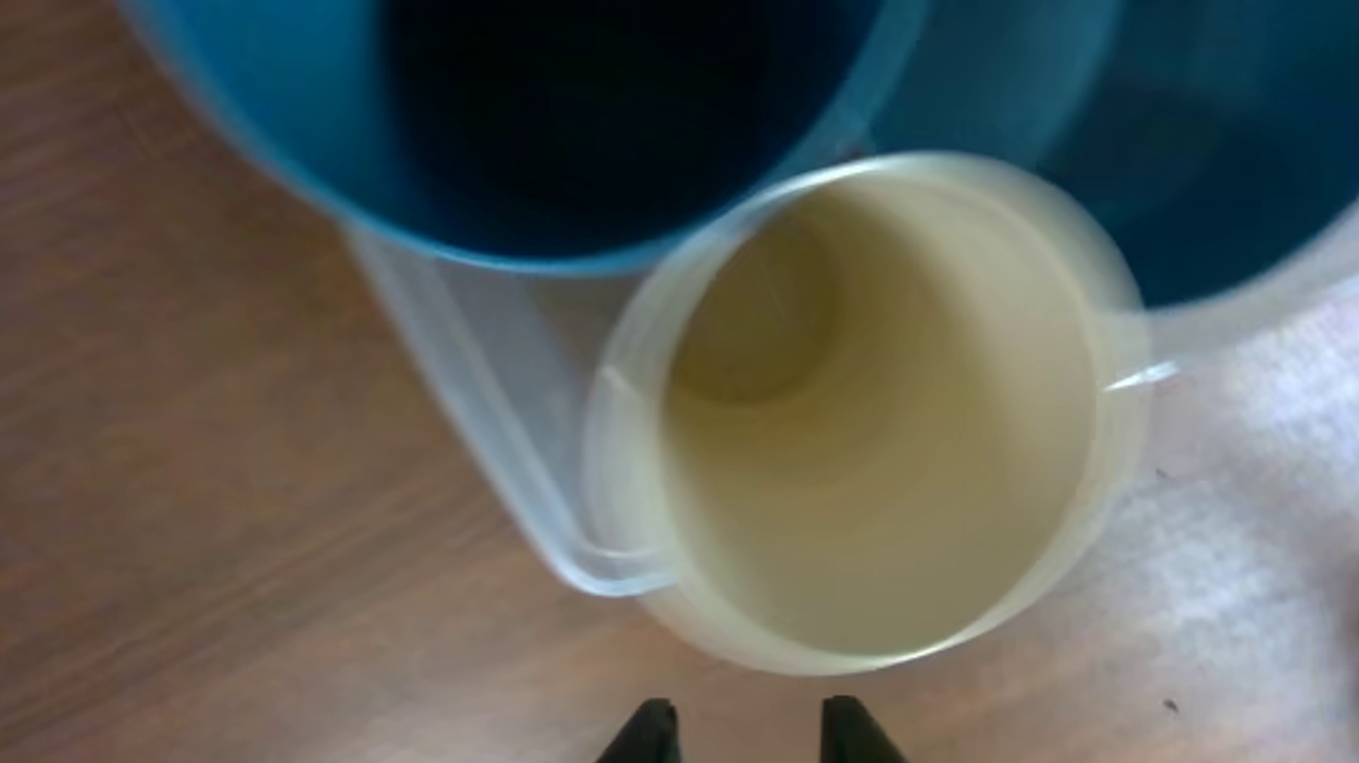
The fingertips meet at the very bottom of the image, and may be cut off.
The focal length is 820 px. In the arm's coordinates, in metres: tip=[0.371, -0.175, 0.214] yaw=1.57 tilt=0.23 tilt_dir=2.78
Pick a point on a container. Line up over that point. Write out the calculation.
Container: pixel (501, 333)
Going straight down, the gripper lands at: (731, 593)
Gap right in the image ≈ -0.064 m
Gap up in the image ≈ 0.030 m
Image right, in the arm's axes = (cos(yaw), sin(yaw)) = (cos(1.57), sin(1.57)) = (0.001, 1.000)
Image up, in the arm's axes = (-sin(yaw), cos(yaw)) = (-1.000, 0.001)
Move = gap right × image right + gap up × image up = -0.064 × (0.001, 1.000) + 0.030 × (-1.000, 0.001) = (-0.030, -0.064) m
Goal = tip + move = (0.371, -0.175) + (-0.030, -0.064) = (0.341, -0.239) m
Distance to move = √((-0.030)² + (-0.064)²) = 0.071 m
Lined up already (within 0.02 m)? 0.071 ≥ 0.02, so no
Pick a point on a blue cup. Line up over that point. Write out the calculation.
Blue cup: pixel (524, 133)
Going straight down, the gripper lands at: (731, 593)
Gap right in the image ≈ -0.060 m
Gap up in the image ≈ 0.091 m
Image right, in the arm's axes = (cos(yaw), sin(yaw)) = (cos(1.57), sin(1.57)) = (0.001, 1.000)
Image up, in the arm's axes = (-sin(yaw), cos(yaw)) = (-1.000, 0.001)
Move = gap right × image right + gap up × image up = -0.060 × (0.001, 1.000) + 0.091 × (-1.000, 0.001) = (-0.091, -0.060) m
Goal = tip + move = (0.371, -0.175) + (-0.091, -0.060) = (0.280, -0.235) m
Distance to move = √((-0.091)² + (-0.060)²) = 0.109 m
Lined up already (within 0.02 m)? 0.109 ≥ 0.02, so no
